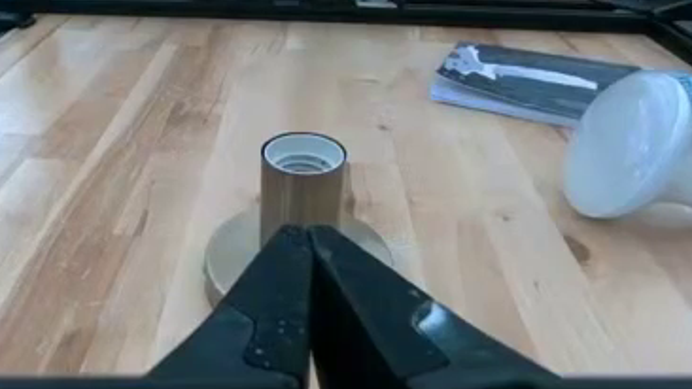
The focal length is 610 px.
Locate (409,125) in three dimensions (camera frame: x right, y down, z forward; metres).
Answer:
(0.048, -0.055, 0.495)

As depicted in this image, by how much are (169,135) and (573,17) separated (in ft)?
1.624

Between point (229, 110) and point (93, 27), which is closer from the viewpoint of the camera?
point (229, 110)

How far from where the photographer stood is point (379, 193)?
408mm

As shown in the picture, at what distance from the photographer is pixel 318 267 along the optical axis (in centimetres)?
8.9

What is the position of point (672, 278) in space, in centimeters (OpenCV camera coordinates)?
(17.1, 4.3, 36.3)

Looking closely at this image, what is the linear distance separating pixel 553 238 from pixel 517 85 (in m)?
0.214

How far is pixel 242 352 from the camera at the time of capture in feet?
0.205

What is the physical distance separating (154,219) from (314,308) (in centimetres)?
29.5

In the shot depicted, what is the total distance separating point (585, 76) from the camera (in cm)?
59.2

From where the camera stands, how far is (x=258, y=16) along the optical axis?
700 millimetres

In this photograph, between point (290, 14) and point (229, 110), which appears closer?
point (229, 110)

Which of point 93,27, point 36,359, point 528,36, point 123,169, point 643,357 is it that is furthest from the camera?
point 528,36

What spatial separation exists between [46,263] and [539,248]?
27.7 centimetres

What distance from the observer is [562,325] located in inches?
12.72

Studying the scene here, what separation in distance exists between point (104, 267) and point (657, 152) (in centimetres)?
30.3

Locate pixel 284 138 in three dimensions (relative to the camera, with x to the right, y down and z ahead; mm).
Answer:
(-30, -27, 296)

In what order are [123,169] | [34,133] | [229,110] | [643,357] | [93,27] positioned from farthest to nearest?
[93,27] > [229,110] > [34,133] > [123,169] > [643,357]

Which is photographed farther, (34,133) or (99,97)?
(99,97)

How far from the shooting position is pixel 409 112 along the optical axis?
516 millimetres

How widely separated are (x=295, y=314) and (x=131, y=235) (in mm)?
298

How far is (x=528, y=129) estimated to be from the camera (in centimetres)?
50.4

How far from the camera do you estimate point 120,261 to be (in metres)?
0.326
